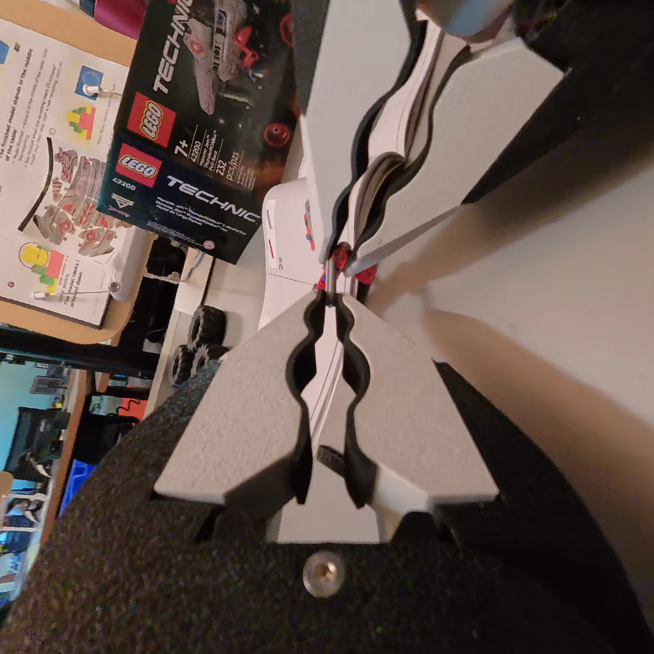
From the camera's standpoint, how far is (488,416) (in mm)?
80

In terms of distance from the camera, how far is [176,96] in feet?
0.955

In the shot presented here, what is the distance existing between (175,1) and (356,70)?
0.283 metres

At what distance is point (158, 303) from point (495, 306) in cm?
175.8

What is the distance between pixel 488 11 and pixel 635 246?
0.083 m

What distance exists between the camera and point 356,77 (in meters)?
0.106

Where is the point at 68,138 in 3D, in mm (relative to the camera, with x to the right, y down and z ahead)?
(-283, -205, 388)

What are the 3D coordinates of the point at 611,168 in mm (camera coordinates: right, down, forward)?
(94, -52, 118)

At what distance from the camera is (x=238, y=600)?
46 mm

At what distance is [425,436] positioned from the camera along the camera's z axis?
0.075 metres

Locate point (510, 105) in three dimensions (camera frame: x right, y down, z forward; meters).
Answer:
(0.050, -0.061, 0.098)

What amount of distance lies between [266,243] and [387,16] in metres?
0.211

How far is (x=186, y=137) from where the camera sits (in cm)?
29.9

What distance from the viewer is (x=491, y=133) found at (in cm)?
10.3

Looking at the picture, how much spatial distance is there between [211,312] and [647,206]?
352 mm

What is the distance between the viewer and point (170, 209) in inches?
13.21

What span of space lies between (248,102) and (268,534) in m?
0.349

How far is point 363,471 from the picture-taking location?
70 millimetres
